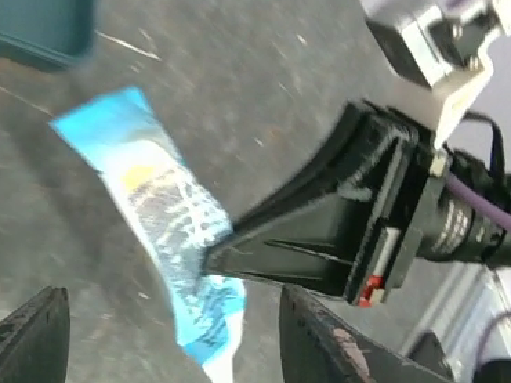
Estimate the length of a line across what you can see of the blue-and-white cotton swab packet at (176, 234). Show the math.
True span ≈ 14.6 cm
Endpoints: (97, 98), (239, 343)
Span in the image = sqrt((239 - 97)^2 + (343 - 98)^2) = 283 px
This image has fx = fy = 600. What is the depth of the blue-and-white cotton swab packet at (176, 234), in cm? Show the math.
Distance = focal length * true span / span in the image = 600 * 14.6 / 283 = 31.0 cm
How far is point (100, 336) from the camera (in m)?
0.394
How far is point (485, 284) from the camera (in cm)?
77.8
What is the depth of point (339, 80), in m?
0.635
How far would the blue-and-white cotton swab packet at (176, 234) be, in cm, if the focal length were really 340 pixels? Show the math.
Distance = focal length * true span / span in the image = 340 * 14.6 / 283 = 17.5 cm
